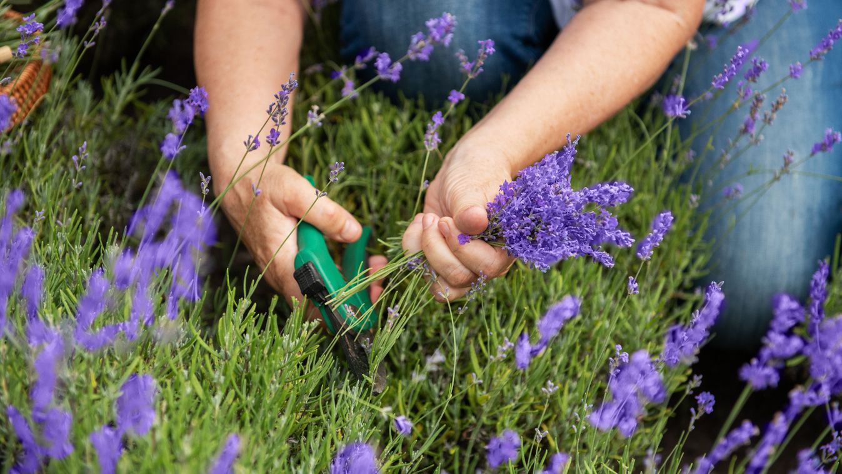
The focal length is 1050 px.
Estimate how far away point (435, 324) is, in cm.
77.2
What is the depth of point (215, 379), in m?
0.600
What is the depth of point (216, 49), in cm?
83.0
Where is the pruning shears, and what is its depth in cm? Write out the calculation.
Location: (329, 287)
Edge pixels: (306, 176), (377, 391)
Span in pixels = sqrt((377 - 306)^2 + (391 - 176)^2) = 226 px
Actual span ≈ 15.0 cm
Distance = focal length * actual span / span in pixels = 1050 * 15.0 / 226 = 69.7 cm
